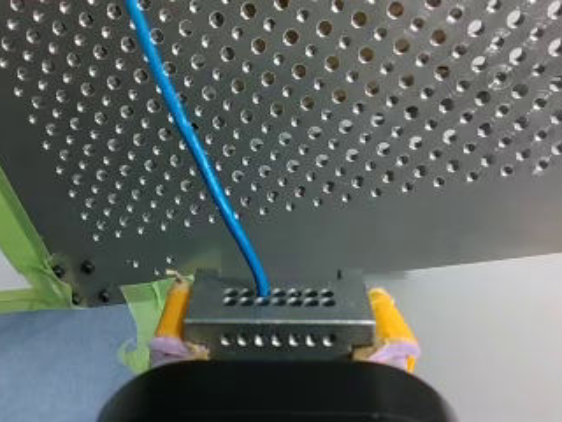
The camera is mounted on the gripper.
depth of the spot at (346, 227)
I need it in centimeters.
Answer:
approx. 37.5 centimeters
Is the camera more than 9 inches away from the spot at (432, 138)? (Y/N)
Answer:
Y
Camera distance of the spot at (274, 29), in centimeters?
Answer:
approx. 31.2 centimeters
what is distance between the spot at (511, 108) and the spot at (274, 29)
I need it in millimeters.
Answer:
approx. 146 millimeters
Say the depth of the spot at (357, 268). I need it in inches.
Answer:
approx. 15.4 inches
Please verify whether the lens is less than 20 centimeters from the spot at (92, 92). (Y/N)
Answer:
N
